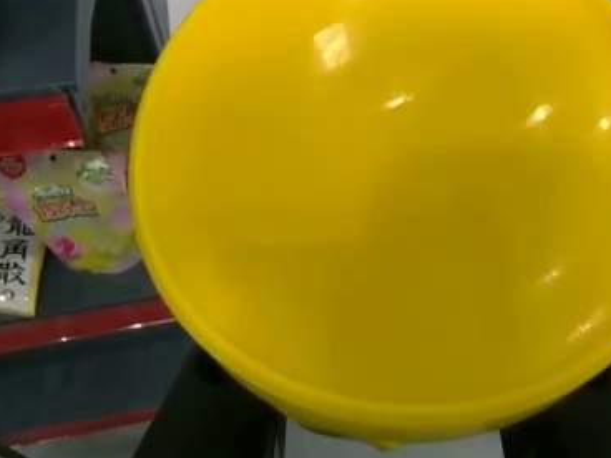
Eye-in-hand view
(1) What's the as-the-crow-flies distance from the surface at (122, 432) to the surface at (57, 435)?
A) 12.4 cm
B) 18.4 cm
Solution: A)
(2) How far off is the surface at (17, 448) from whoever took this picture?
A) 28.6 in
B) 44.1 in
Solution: B)
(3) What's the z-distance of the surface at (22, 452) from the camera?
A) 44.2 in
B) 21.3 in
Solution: A)
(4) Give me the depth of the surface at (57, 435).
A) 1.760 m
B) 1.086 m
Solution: B)
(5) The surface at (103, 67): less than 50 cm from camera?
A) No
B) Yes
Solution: A)
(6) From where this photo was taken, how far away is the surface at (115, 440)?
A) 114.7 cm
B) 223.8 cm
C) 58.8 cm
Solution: A)
